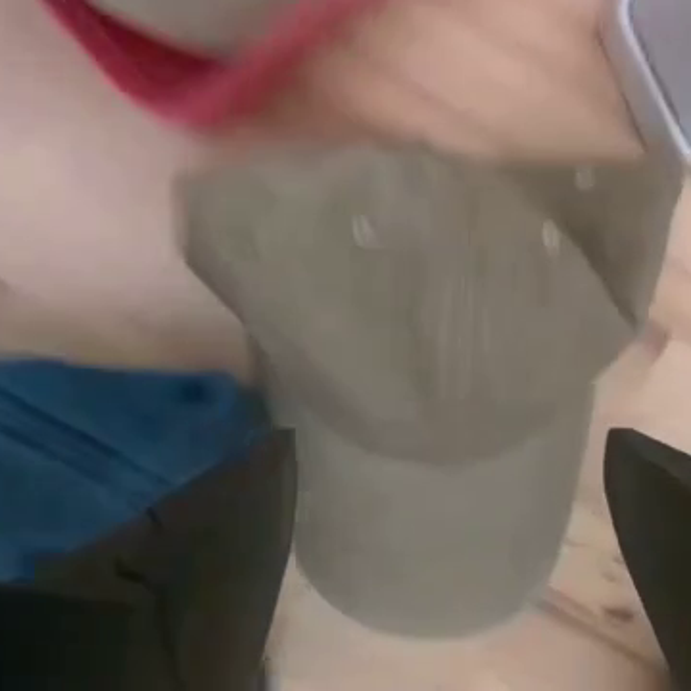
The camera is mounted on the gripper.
The along-axis distance from the fingertips to the hat @ column 434, row 279 works out to 10.4 centimeters.
In the end effector frame, the vertical misalignment between the approach axis and the hat @ column 434, row 279 is 0.6 centimeters up.
